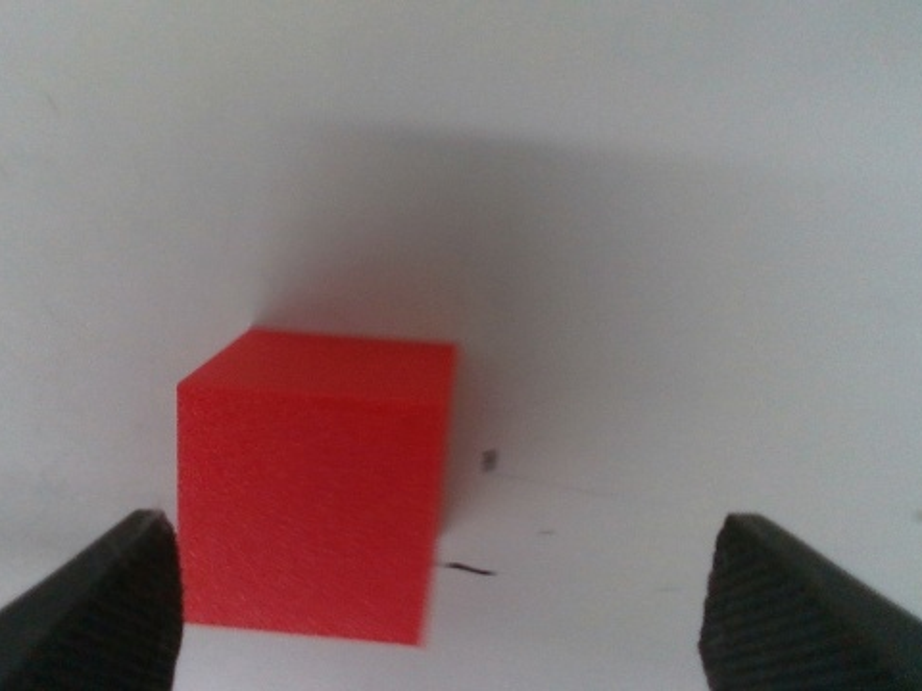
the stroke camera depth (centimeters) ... 20.6
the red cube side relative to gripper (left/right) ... left
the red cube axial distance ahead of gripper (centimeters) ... 3.5
